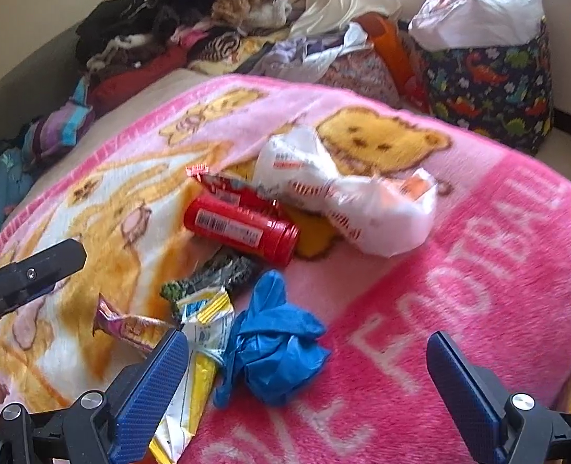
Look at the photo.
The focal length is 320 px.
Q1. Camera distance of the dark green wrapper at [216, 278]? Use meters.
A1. 0.229

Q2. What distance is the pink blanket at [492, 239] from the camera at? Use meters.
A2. 0.200

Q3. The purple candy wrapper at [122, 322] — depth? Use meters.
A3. 0.207

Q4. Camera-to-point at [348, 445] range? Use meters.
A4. 0.139

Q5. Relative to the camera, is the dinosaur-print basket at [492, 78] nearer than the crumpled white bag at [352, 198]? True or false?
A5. false

